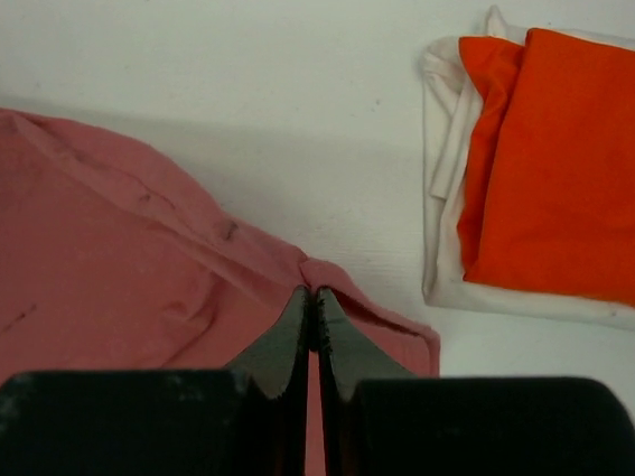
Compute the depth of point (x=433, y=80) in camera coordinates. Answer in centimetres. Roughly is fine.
37 centimetres

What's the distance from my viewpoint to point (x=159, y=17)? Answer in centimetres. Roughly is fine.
40 centimetres

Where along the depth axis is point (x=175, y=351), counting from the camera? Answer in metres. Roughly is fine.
0.36 metres

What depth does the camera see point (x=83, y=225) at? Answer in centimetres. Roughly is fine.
37 centimetres

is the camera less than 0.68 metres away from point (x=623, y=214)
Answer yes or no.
Yes

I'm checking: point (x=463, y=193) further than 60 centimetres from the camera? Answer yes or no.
No

